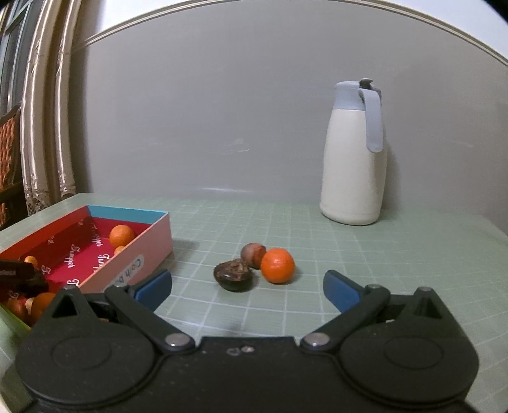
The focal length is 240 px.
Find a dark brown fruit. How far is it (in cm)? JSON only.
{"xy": [233, 275], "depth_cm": 23.8}
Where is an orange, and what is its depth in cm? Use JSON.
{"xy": [277, 263], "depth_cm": 24.9}
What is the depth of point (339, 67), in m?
0.427
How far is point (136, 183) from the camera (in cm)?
62.6
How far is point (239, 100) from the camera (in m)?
0.501
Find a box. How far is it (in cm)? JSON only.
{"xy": [73, 250], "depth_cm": 29.5}
